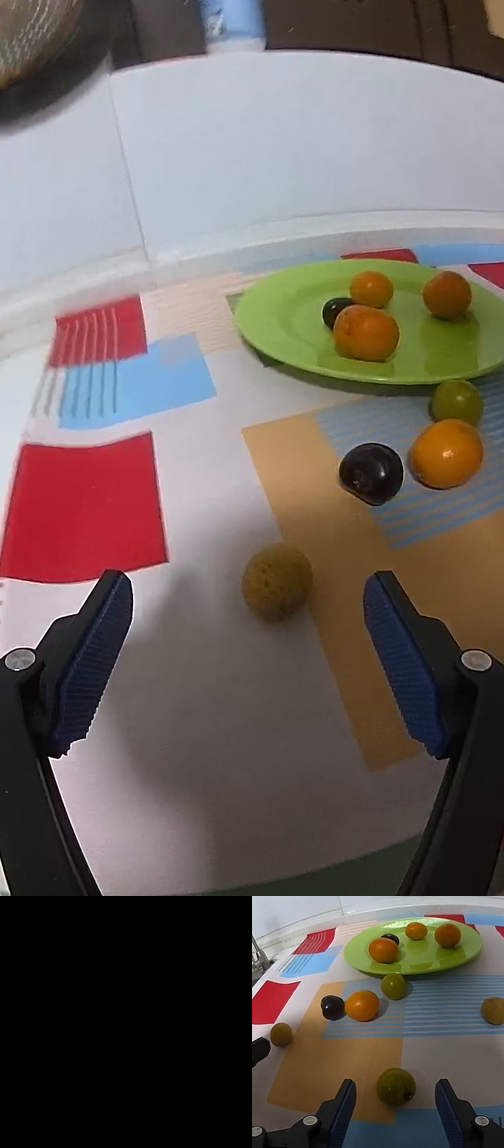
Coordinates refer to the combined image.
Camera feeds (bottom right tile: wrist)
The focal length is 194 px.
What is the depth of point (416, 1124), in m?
0.123
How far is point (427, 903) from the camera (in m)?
0.347
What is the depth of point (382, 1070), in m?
0.157
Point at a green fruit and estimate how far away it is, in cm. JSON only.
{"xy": [396, 1087], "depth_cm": 12.1}
